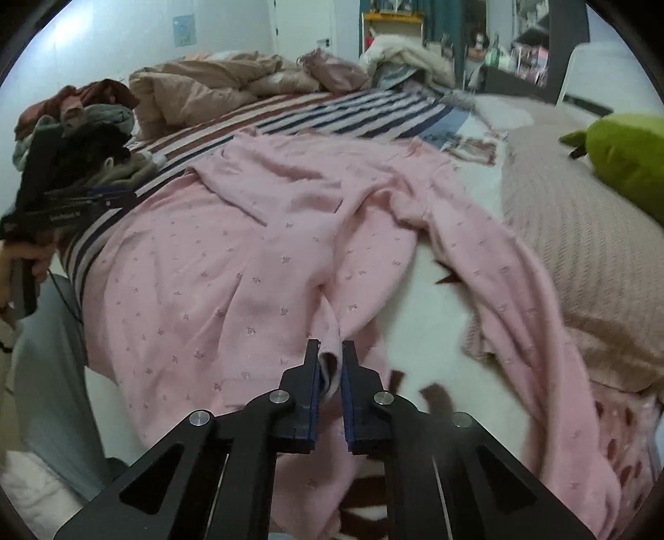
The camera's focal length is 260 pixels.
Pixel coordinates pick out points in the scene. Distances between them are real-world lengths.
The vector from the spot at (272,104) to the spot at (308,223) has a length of 85 cm.
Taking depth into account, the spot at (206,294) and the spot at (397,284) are 13 cm apart.
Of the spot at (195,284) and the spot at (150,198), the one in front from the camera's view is the spot at (195,284).
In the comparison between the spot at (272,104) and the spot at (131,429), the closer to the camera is the spot at (131,429).
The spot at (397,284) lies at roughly 17 cm from the camera.
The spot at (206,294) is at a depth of 17 cm.
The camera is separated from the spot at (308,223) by 20 cm.
